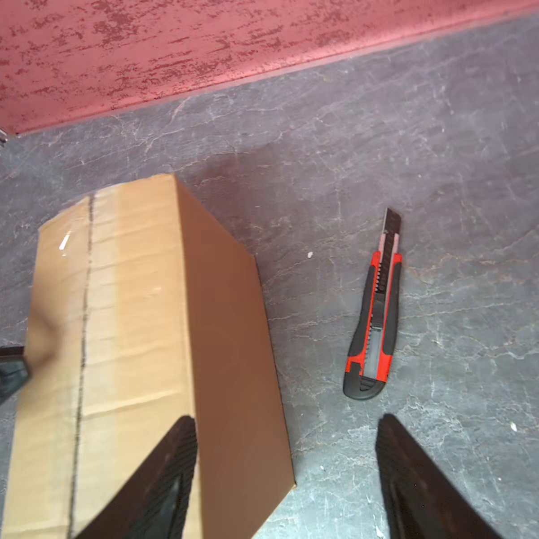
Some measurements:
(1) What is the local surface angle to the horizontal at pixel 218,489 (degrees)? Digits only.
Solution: 90
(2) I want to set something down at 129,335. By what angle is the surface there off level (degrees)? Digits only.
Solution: 9
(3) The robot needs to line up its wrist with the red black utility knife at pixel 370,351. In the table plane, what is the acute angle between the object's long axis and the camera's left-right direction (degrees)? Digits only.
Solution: 71
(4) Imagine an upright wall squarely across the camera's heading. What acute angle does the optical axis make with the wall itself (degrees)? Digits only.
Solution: 27
